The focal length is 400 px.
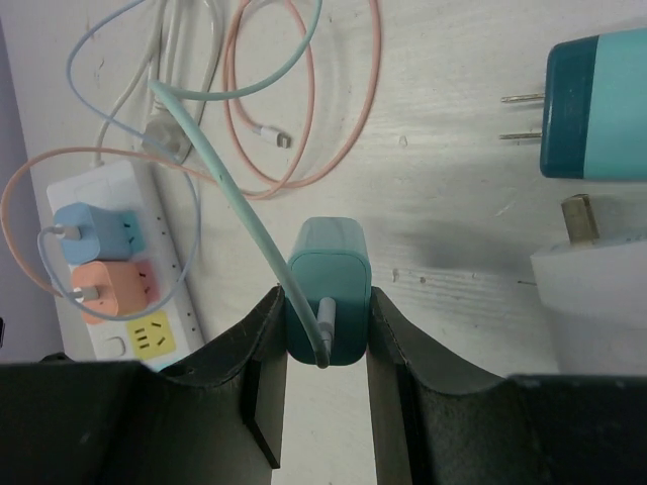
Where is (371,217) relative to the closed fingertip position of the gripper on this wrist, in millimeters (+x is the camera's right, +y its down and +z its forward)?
(22, -34, 52)

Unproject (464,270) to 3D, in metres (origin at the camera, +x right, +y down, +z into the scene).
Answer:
(0.058, 0.009, 0.175)

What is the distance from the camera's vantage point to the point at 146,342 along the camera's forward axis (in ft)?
0.996

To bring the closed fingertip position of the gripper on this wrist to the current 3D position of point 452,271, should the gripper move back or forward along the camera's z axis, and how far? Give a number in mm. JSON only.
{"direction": "forward", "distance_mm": 29}

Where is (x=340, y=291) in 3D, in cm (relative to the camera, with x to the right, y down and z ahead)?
(0.3, 1.3, 12.6)

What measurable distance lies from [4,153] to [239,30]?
1.832ft

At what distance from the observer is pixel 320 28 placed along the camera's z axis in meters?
0.201

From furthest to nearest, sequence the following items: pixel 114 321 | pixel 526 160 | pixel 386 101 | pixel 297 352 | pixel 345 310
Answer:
pixel 114 321 → pixel 386 101 → pixel 526 160 → pixel 345 310 → pixel 297 352

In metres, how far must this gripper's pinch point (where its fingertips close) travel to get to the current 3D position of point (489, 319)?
0.075

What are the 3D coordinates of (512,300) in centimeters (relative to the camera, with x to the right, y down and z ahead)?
(7.5, 2.1, 16.4)

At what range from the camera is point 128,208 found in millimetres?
308

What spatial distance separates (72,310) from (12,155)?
25.6 centimetres

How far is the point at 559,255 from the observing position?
0.123 m

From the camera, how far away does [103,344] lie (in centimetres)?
30.4

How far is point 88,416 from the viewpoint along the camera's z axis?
0.104 feet

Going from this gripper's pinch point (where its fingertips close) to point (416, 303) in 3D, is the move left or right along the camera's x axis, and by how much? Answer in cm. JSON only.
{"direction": "right", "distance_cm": 4.3}

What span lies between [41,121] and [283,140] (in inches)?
18.34

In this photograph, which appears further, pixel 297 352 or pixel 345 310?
pixel 345 310

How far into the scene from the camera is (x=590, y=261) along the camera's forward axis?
4.63 inches

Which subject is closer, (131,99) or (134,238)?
(134,238)

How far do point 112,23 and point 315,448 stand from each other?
15.09 inches

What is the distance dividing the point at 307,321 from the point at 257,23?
19.7 centimetres

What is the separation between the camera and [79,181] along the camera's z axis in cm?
30.9

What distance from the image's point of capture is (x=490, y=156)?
0.159 metres

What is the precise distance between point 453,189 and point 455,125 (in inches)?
1.04

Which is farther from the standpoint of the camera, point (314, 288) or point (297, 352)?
point (314, 288)

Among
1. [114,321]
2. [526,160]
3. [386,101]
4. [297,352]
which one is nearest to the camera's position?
[297,352]
